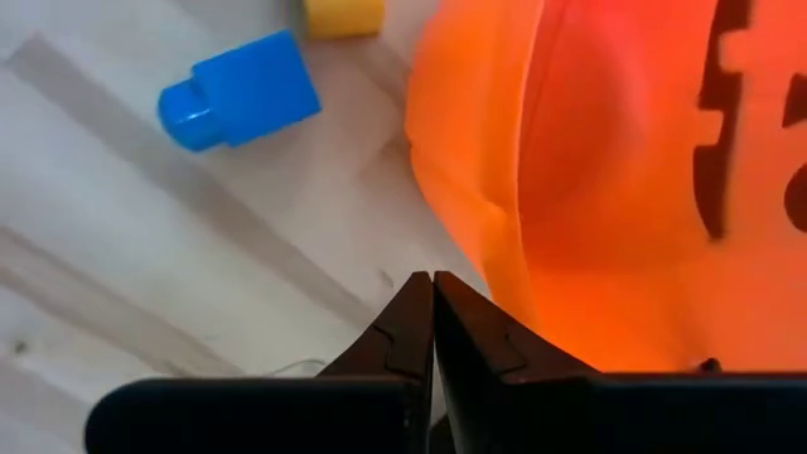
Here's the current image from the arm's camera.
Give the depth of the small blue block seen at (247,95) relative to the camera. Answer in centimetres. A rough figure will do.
15

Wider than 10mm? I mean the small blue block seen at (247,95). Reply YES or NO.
YES

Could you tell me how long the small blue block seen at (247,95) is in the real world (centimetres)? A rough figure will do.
6

